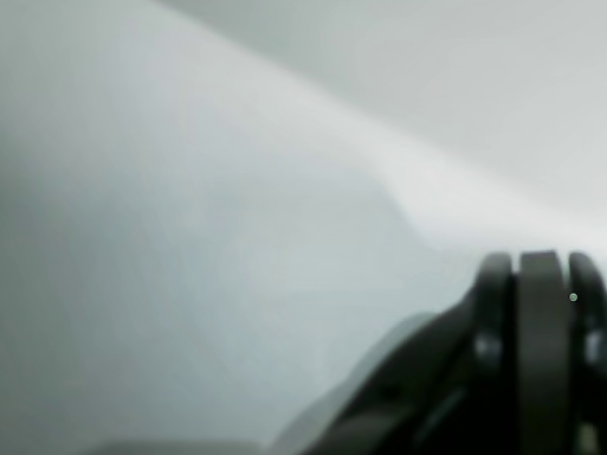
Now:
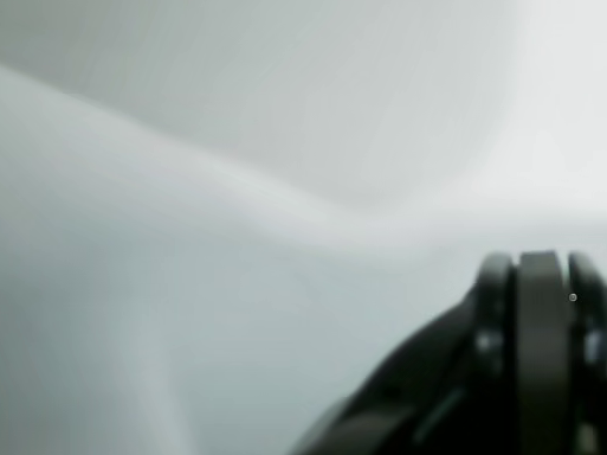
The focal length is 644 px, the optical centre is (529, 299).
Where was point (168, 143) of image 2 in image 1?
[336, 110]
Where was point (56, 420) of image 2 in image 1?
[197, 437]
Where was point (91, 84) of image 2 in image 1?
[252, 30]
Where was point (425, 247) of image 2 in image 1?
out of view
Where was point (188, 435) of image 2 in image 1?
out of view
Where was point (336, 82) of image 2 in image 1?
[538, 44]
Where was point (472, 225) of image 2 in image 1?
out of view
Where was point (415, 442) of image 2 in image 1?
on the gripper
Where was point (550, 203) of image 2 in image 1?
out of view
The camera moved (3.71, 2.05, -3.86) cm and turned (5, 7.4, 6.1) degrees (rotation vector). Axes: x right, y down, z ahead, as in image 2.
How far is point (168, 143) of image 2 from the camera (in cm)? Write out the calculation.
Same point in image 1: (336, 110)
Lens distortion: small
Corrected for the turn = (336, 110) rotated by (-5, -7.4, -6.1) degrees = (229, 188)
Parallax in x = 229 − 168 = 61 px
Pixels from centre = 229 − 529 = -300 px
Depth = (focal length × move right − pixels from centre × move ahead) ÷ parallax = (644 × 3.71 − (-300) × (-3.86)) ÷ 61 = (2389.24 − 1158) ÷ 61 = 1231.24 ÷ 61 = 20.2 cm
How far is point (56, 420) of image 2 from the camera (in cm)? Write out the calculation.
Same point in image 1: (197, 437)
Lens distortion: small
Corrected for the turn = (197, 437) rotated by (-5, -7.4, -6.1) degrees = (95, 554)
Parallax in y = 554 − 420 = 134 px
Pixels from centre = 554 − 299 = 255 px
Depth = (focal length × move down − pixels from centre × move ahead) ÷ parallax = (644 × 2.05 − 255 × (-3.86)) ÷ 134 = (1320.2 − (-984.3)) ÷ 134 = 2304.5 ÷ 134 = 17.2 cm
